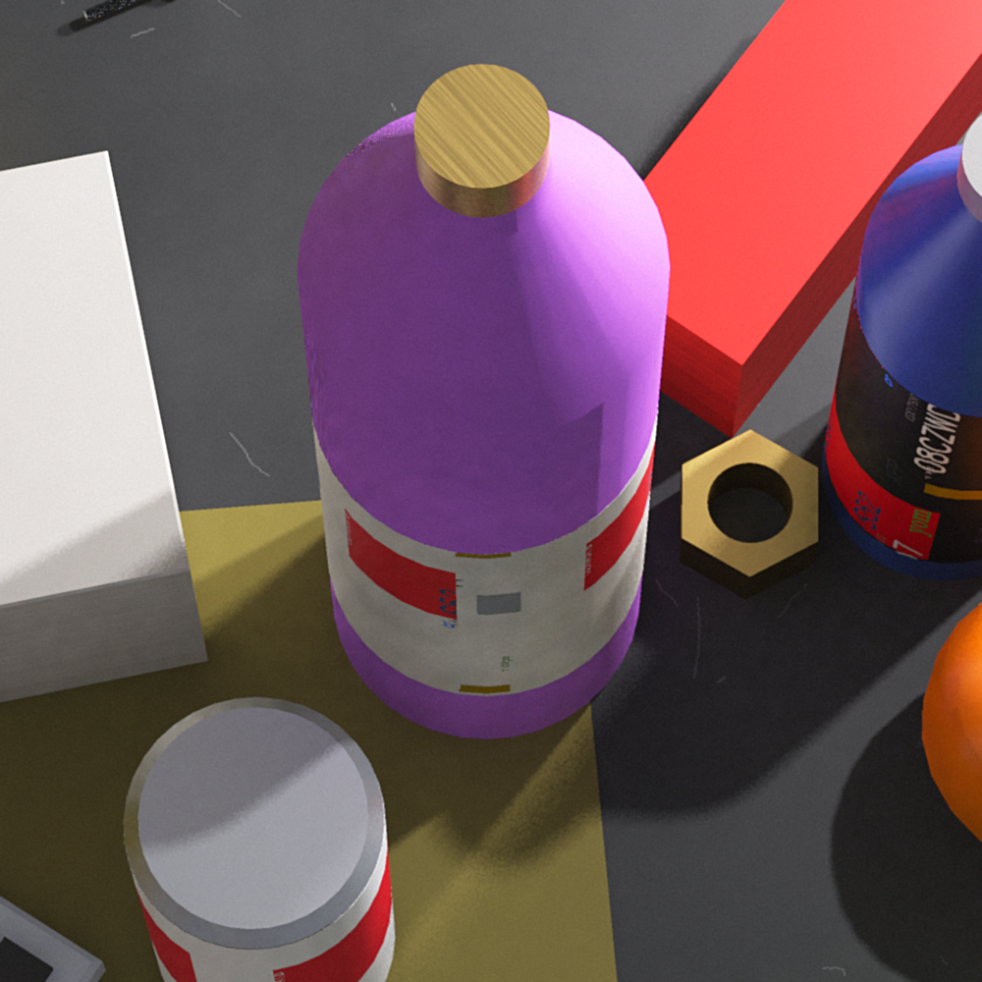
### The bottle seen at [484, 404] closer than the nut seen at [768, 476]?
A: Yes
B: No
A: Yes

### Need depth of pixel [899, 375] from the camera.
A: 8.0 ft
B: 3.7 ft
B: 3.7 ft

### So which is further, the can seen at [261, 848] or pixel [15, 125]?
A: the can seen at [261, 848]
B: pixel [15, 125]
B: pixel [15, 125]

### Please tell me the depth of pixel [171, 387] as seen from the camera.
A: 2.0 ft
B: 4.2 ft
B: 4.2 ft

